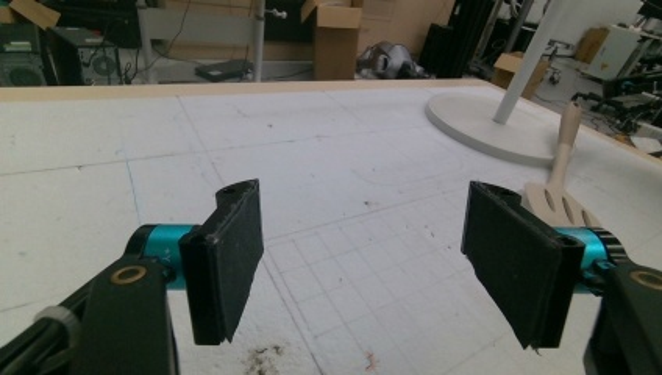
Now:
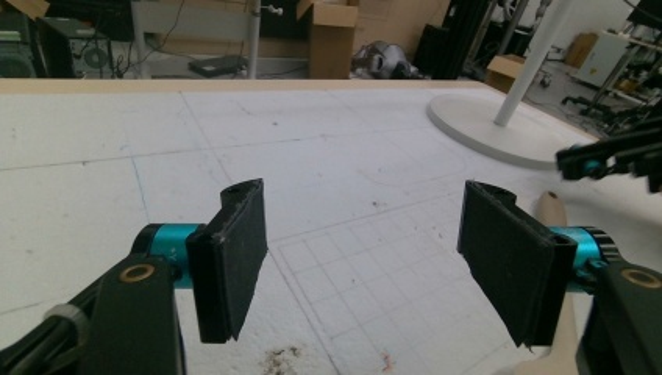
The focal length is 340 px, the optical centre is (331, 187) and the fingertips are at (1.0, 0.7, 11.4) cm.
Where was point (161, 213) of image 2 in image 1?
[153, 215]
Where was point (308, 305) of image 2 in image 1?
[293, 304]
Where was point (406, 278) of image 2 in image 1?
[395, 277]
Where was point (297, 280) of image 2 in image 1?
[284, 279]
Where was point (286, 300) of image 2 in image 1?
[272, 299]
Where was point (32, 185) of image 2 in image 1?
[27, 189]
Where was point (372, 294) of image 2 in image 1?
[359, 293]
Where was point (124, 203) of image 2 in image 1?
[117, 206]
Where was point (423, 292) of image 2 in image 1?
[412, 291]
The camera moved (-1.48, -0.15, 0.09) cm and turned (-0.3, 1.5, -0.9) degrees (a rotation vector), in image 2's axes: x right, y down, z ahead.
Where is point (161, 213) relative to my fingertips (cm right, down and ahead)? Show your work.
In image 1: (153, 215)
Lens distortion: small
Corrected for the turn = (153, 215) rotated by (0.3, -1.5, 0.9) degrees = (141, 211)
Disparity in x = 141 − 161 = -20 px
Pixels from centre = 141 − 331 = -190 px
Depth = (focal length × move right − pixels from centre × move ahead) ÷ disparity = (340 × (-1.48) − (-190) × 0.09) ÷ (-20) = (-503.2 − (-17.1)) ÷ (-20) = -486.1 ÷ (-20) = 24.3 cm
Right of the camera = (x − centre x) × depth ÷ focal length = (161 − 331) × 24.3 ÷ 340 = -12.2 cm
Down from the camera = (y − centre y) × depth ÷ focal length = (213 − 187) × 24.3 ÷ 340 = 1.9 cm
Offset = (right, down, depth) − fingertips = (-12.2, 1.9, 24.3) − (1.0, 0.7, 11.4) = (-13.2, 1.2, 12.9) cm
Is that point where the fingertips would close? no
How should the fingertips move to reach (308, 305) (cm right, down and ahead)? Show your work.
In image 1: (293, 304)
Lens distortion: small
Corrected for the turn = (293, 304) rotated by (0.3, -1.5, 0.9) degrees = (282, 302)
Disparity in x = 282 − 308 = -26 px
Pixels from centre = 282 − 331 = -49 px
Depth = (focal length × move right − pixels from centre × move ahead) ÷ disparity = (340 × (-1.48) − (-49) × 0.09) ÷ (-26) = (-503.2 − (-4.41)) ÷ (-26) = -498.79 ÷ (-26) = 19.2 cm
Right of the camera = (x − centre x) × depth ÷ focal length = (308 − 331) × 19.2 ÷ 340 = -1.3 cm
Down from the camera = (y − centre y) × depth ÷ focal length = (305 − 187) × 19.2 ÷ 340 = 6.7 cm
Offset = (right, down, depth) − fingertips = (-1.3, 6.7, 19.2) − (1.0, 0.7, 11.4) = (-2.3, 6.0, 7.8) cm
Is that point where the fingertips would close? no
